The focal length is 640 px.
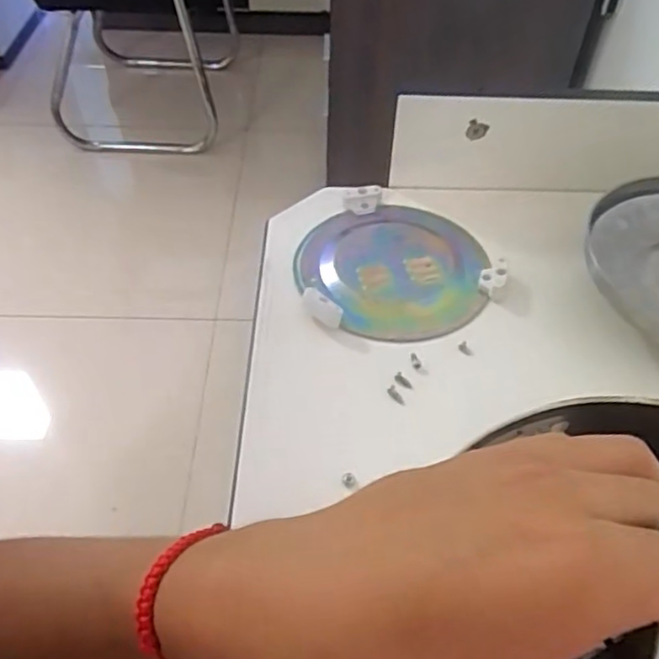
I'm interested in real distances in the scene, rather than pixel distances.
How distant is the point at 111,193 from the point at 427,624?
1.959m

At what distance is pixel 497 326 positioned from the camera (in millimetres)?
474

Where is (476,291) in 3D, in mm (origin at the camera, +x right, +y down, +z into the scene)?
(114, -29, 497)

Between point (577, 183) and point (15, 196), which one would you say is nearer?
point (577, 183)

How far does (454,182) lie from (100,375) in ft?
3.373

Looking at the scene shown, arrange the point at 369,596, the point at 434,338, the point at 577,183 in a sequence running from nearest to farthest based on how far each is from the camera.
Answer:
the point at 369,596, the point at 434,338, the point at 577,183

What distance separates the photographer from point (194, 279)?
2049mm

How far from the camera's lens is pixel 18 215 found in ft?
6.513

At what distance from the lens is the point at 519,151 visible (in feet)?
1.826

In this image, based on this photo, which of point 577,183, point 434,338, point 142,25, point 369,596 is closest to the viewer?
point 369,596

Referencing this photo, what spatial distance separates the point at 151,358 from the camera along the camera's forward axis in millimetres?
1377

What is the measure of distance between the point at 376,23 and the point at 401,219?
33.91 inches

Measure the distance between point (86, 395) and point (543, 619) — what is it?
1.355 metres

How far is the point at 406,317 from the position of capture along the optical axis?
477 millimetres

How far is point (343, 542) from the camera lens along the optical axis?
183mm

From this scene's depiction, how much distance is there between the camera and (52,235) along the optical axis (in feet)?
6.563

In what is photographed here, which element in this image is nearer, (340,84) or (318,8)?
(340,84)

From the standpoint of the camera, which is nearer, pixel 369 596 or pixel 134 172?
pixel 369 596

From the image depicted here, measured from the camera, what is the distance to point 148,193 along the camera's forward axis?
1915mm

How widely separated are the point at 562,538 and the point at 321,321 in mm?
317

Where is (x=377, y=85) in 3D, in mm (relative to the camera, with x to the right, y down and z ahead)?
(103, -523, 1376)

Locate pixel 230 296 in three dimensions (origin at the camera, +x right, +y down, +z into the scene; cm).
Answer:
(-31.7, -10.5, 204.9)

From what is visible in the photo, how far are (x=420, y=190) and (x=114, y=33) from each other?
6.347 feet
